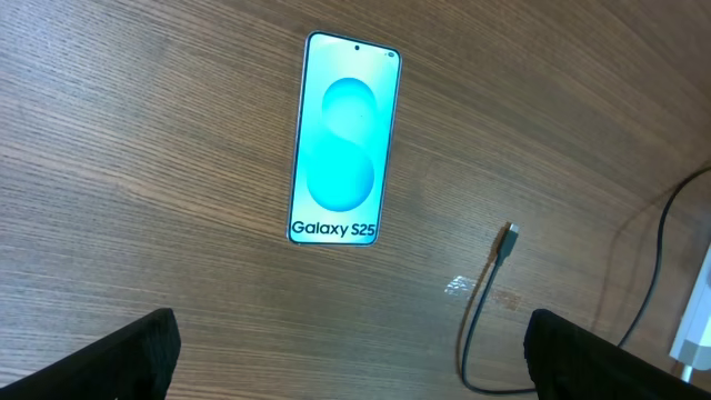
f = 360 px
Query: Could you tell me the width of the phone at (351, 67)?
Result: About 6.9 cm.
Query: Sanity check: how long is the phone at (351, 67) really?
Result: About 14.7 cm.
